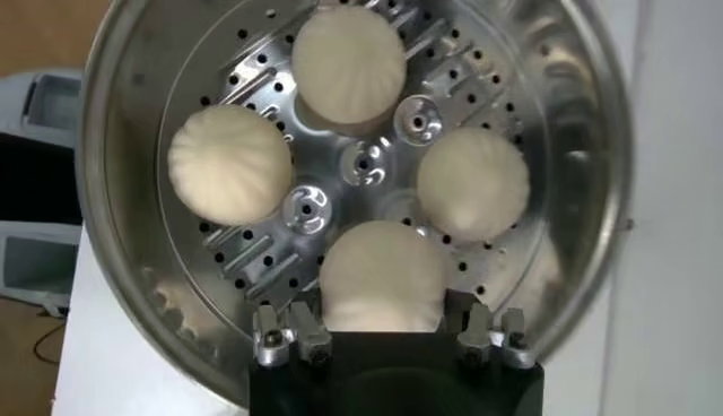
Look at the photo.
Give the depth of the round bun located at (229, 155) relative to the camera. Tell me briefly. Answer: The round bun located at (229, 155) appears at a camera distance of 21.1 centimeters.
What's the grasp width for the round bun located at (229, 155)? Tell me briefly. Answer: The true width of the round bun located at (229, 155) is 7.2 centimeters.
